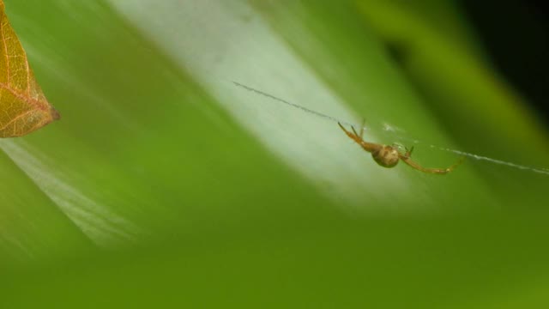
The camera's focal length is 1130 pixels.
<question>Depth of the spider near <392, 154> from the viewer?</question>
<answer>14.8 cm</answer>
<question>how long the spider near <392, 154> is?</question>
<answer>1.6 cm</answer>
